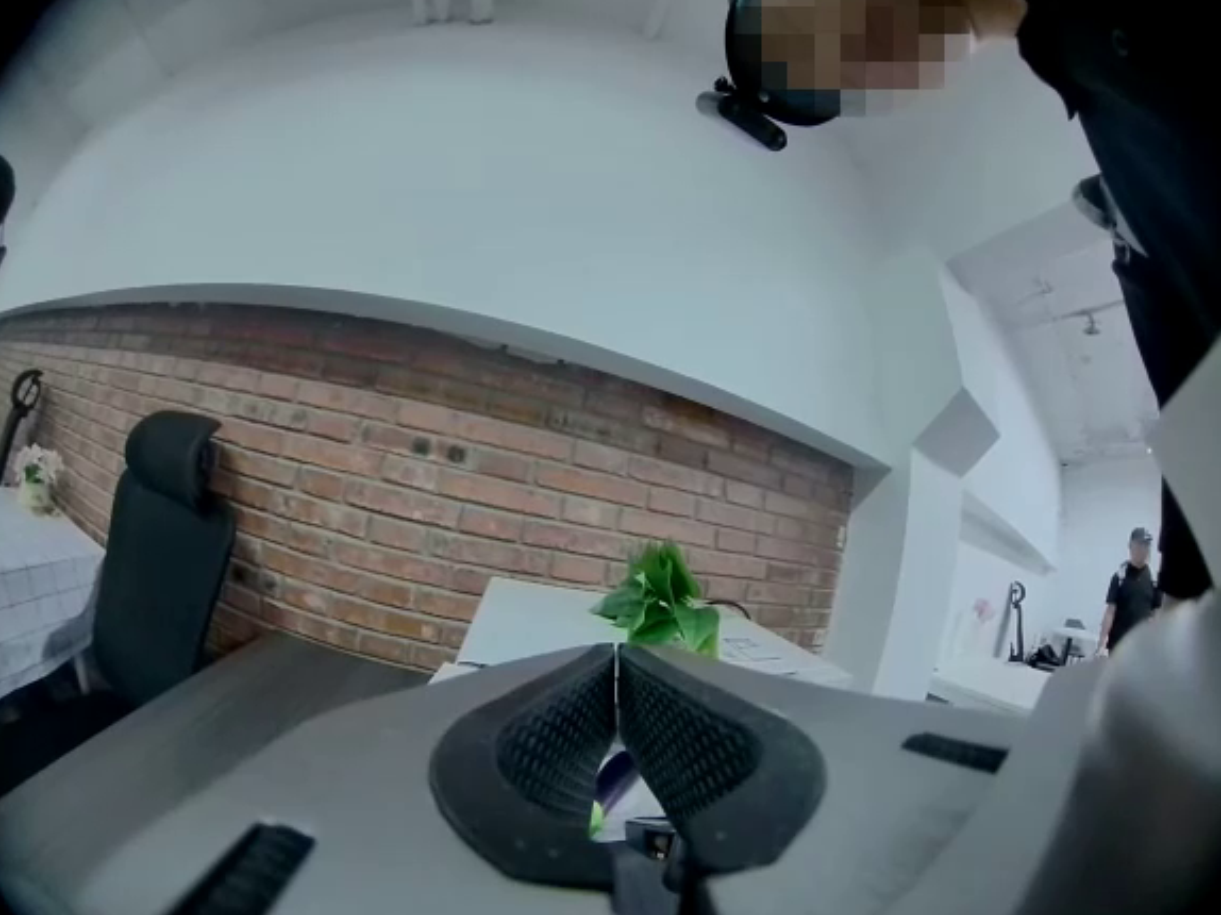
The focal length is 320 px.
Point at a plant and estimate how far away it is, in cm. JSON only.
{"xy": [656, 611], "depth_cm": 35.0}
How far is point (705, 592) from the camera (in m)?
0.718
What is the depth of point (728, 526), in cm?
74.2
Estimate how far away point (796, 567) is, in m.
0.803
